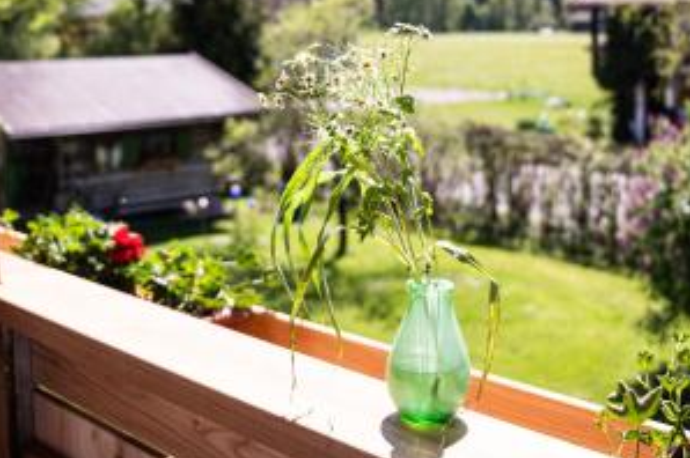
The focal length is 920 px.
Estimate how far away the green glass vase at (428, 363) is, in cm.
128.8
